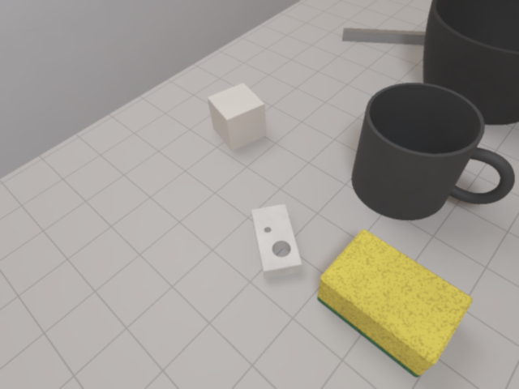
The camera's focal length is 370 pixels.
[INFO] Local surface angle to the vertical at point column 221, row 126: 0°
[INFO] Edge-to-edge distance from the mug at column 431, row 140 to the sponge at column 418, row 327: 4.8cm
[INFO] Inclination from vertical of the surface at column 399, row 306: 90°
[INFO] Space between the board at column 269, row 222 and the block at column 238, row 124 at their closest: 9.1cm
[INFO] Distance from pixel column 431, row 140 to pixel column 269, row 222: 17.7cm
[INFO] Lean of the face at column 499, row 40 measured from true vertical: 14°
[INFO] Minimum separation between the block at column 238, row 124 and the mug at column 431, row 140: 10.3cm
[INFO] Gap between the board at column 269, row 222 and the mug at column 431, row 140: 7.1cm
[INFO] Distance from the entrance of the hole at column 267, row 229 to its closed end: 0.8cm
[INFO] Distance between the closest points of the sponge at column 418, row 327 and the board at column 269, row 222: 2.3cm
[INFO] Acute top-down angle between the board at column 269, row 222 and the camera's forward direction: 6°
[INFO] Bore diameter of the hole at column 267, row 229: 0.6cm
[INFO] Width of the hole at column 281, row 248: 1.6cm
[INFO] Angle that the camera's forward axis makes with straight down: 38°
